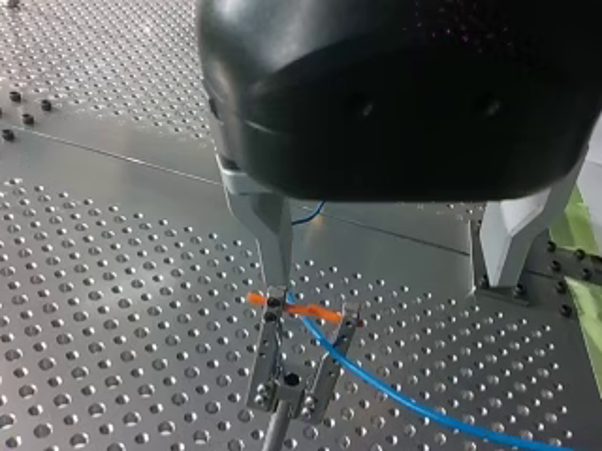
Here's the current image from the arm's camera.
Operator: what's the real distance the fork clip at (330, 363) to the spot at (51, 51)
Use centimetres. Tell me briefly.
Robot: approx 58.0 cm
Operator: Tell me by how much the spot at (51, 51) is farther from the camera than the spot at (454, 404). Use centimetres. Tell me briefly.
Robot: 27.7 cm.
Operator: Is it the spot at (100, 200) or the fork clip at (330, 363) that's farther from the camera? Tell me briefly.
Robot: The spot at (100, 200) is further.
Operator: What distance is the spot at (264, 419) from the camera at? Use centimetres. Tell me briefly.
Robot: It's 34.1 cm away.
Operator: Depth of the spot at (488, 425) from the viewer? Use centimetres. Tell me briefly.
Robot: Looks like 36.5 cm.
Operator: How far away does the spot at (142, 303) sit from the point where this was shot? Use centimetres. Tell me briefly.
Robot: I'd estimate 39.6 cm.
Operator: Quick one: depth of the spot at (584, 408)? Use centimetres. Tell me briefly.
Robot: Depth: 39.0 cm.
Operator: Based on this photo, what's the distance between the spot at (264, 419) and the spot at (584, 408)? Use centimetres. Tell me briefly.
Robot: approx 22.9 cm
